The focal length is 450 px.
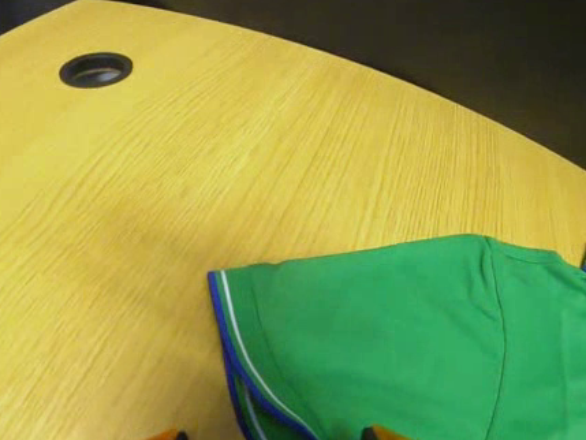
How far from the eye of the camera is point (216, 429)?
139mm

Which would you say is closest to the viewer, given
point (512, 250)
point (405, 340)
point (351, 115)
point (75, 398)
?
point (75, 398)

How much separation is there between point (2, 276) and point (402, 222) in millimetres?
201

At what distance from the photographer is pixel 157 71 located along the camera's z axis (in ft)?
0.917

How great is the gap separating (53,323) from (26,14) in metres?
0.432

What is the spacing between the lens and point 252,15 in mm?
324

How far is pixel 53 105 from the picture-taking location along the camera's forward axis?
0.237 meters

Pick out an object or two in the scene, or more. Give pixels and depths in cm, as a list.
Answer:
- green shirt [477,364]: 17.7 cm

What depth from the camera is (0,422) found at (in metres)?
0.117

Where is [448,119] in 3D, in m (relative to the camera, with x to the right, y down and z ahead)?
(0.119, -0.090, 0.315)

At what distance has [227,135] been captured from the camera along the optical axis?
0.249 m

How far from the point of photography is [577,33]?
0.235m

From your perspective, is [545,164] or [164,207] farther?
[545,164]

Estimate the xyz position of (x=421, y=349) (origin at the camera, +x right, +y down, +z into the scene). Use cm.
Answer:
(5.6, 6.3, 17.6)

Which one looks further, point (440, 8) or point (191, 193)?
point (440, 8)

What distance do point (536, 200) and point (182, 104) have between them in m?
0.251

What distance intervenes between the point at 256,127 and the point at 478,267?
157mm

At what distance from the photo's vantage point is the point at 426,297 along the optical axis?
197mm
